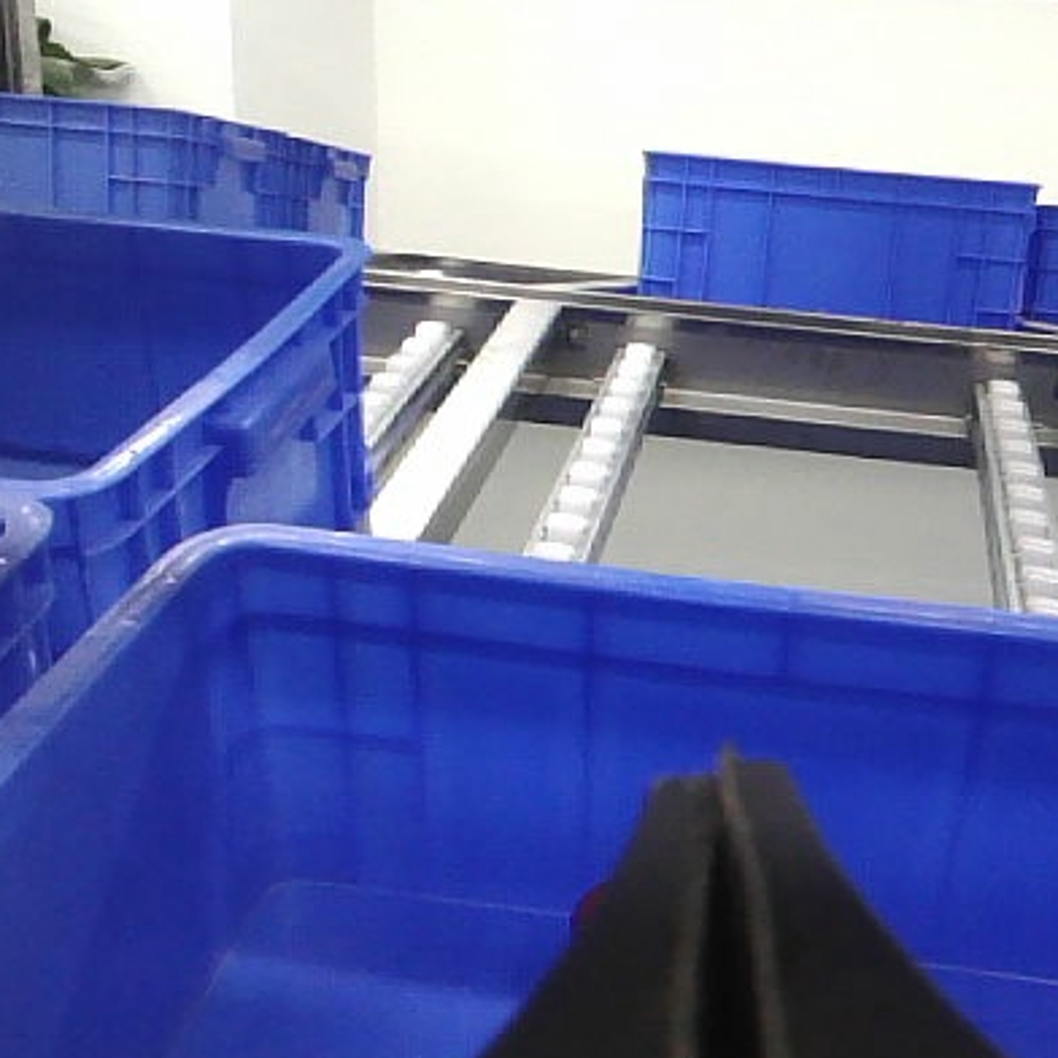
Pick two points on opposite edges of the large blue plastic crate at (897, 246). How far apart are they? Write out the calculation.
Actual size: about 39.6 cm
Edges: (644, 224), (1023, 257)
Apparent size = sqrt((1023 - 644)^2 + (257 - 224)^2) = 380 px
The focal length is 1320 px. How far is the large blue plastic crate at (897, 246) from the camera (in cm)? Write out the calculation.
Depth = focal length * actual size / apparent size = 1320 * 39.6 / 380 = 137.6 cm
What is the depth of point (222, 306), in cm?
76.5
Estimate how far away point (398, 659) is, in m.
0.47
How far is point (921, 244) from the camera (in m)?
1.38
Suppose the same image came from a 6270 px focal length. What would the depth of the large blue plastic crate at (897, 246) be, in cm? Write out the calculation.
Depth = focal length * actual size / apparent size = 6270 * 39.6 / 380 = 653.4 cm
